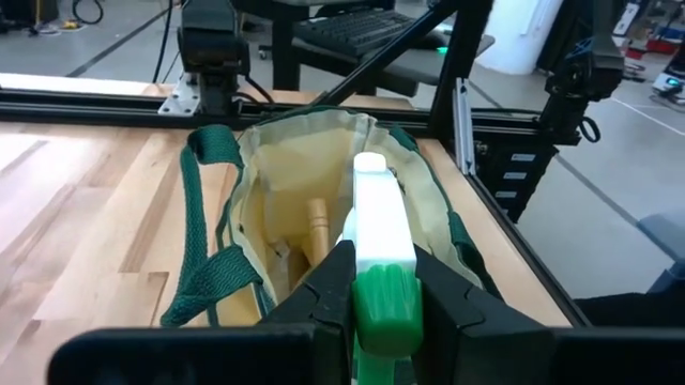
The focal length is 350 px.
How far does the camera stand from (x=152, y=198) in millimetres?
389

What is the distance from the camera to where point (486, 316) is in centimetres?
6.2

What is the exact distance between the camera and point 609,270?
165.8cm

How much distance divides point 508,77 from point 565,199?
2373 mm

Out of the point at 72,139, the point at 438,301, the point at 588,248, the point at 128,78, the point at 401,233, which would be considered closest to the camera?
the point at 438,301

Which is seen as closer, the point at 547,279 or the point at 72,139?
the point at 547,279

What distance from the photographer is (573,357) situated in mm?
36

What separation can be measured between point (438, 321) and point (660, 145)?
4068 millimetres

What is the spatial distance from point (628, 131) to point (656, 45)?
220.6 cm

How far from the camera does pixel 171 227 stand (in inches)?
14.08

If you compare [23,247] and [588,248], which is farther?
[588,248]

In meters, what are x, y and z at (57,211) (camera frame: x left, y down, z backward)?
(0.299, 0.016, -0.356)

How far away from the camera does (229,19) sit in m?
0.454

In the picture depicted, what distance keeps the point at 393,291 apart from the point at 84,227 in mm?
381

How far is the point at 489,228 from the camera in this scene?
0.417m

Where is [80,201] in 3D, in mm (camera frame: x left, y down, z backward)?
(287, 6, -372)

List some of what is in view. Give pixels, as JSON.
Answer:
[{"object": "wooden tool handle", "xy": [319, 227]}]

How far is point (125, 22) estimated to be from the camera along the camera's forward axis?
163.17 inches
